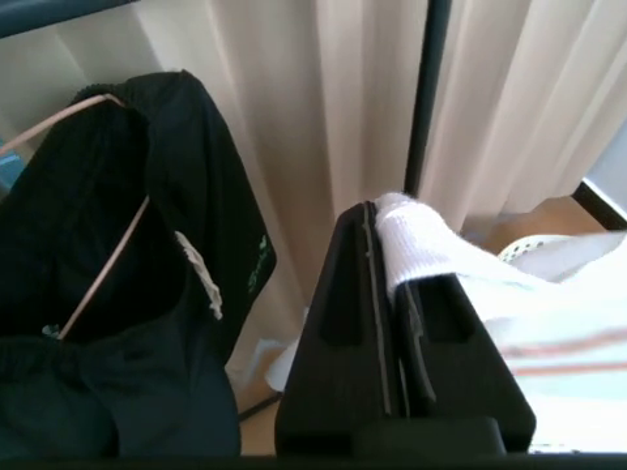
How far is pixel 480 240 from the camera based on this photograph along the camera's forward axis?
1.41m

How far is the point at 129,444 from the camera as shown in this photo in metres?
0.36

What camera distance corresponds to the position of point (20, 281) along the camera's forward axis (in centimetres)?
30.7

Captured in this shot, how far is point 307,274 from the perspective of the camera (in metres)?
1.12
